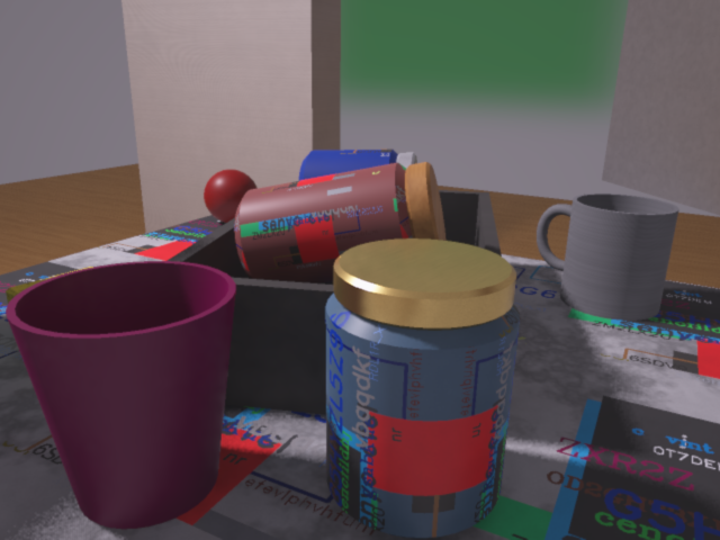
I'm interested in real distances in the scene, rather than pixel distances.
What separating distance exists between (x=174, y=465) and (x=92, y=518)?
45mm

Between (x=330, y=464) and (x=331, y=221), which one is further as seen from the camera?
(x=331, y=221)

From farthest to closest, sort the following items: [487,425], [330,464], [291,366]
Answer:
[291,366]
[330,464]
[487,425]

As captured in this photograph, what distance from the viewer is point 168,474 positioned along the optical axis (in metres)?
0.243

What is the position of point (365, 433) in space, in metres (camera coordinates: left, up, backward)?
(-0.002, -0.064, -0.230)

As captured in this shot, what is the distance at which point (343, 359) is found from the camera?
9.02 inches

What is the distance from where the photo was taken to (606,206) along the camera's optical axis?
0.515 m

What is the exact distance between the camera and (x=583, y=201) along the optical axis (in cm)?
50.6

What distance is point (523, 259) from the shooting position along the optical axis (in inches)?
24.31

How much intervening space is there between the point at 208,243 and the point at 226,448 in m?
0.142

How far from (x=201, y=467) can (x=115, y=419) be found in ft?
0.167

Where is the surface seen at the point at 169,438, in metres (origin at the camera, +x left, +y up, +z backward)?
(0.076, -0.067, -0.236)

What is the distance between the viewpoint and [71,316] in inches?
10.62

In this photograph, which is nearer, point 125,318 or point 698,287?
point 125,318

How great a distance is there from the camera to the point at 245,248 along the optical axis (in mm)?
358

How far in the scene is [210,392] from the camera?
0.245m

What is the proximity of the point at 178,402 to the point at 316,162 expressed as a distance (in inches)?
11.80
